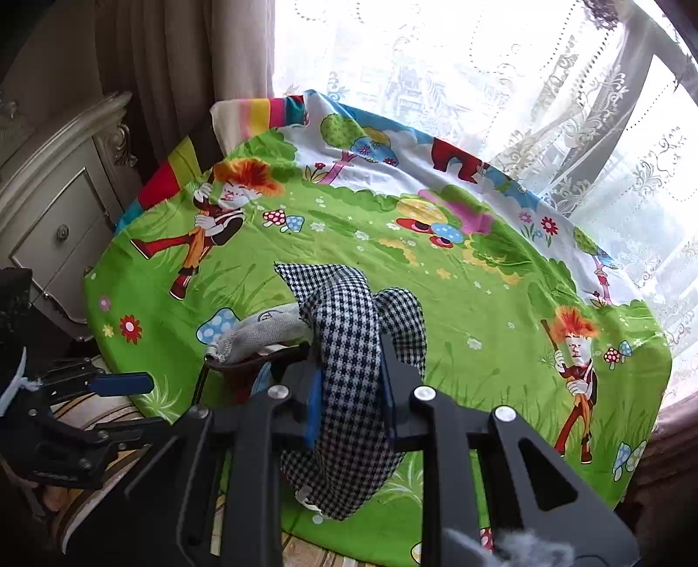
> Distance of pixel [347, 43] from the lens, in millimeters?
About 403 mm.
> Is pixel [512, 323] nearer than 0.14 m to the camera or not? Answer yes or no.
No.
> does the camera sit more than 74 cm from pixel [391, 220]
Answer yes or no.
No.
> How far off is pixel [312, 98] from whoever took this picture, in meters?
About 0.462 m.
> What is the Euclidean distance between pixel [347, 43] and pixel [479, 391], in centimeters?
About 63.9 cm.
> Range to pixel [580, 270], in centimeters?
About 39.9 cm.
